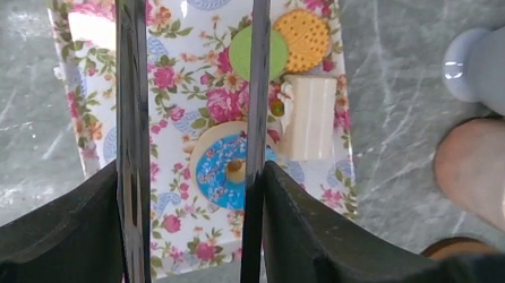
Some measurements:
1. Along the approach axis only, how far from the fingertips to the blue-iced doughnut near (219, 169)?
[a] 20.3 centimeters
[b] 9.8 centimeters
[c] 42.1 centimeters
[b] 9.8 centimeters
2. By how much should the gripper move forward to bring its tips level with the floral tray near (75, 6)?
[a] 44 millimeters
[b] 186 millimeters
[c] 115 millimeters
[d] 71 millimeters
[b] 186 millimeters
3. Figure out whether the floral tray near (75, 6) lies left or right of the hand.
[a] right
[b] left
[b] left
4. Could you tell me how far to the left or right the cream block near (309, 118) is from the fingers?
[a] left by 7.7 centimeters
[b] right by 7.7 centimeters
[b] right by 7.7 centimeters
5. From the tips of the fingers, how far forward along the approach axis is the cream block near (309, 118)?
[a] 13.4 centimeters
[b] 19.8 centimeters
[a] 13.4 centimeters
